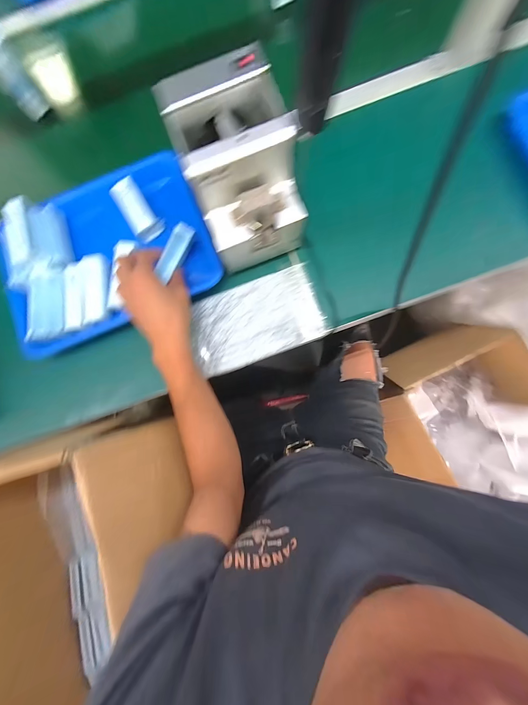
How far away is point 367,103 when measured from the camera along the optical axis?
457 mm

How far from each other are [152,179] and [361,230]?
16.64 inches

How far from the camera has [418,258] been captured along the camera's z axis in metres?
0.44

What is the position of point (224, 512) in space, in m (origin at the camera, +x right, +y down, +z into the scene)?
(-0.050, 0.205, 0.315)

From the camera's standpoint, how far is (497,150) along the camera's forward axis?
378 mm

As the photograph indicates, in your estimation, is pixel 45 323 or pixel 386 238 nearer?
pixel 45 323

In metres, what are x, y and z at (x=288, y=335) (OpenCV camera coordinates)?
(0.037, -0.027, 0.378)

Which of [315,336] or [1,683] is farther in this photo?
[1,683]

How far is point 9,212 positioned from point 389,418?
0.90m

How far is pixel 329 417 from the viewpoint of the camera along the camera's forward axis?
1.805ft

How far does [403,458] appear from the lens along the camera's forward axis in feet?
2.15

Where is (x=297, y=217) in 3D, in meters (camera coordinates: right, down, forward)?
(0.043, -0.176, 0.321)

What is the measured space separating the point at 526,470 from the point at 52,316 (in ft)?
3.69

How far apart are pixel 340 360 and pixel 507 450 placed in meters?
0.55

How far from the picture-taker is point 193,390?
337mm

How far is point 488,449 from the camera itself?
714 mm

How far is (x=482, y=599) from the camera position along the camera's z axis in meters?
0.17

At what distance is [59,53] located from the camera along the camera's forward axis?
81.6cm

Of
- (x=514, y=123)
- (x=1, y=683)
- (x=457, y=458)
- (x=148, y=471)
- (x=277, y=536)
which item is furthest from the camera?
(x=457, y=458)

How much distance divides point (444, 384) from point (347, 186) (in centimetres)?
64.8

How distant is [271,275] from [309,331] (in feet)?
0.36

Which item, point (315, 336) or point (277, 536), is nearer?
point (277, 536)

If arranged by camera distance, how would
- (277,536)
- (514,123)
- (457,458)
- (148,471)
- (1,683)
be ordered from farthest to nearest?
(457,458)
(1,683)
(514,123)
(148,471)
(277,536)
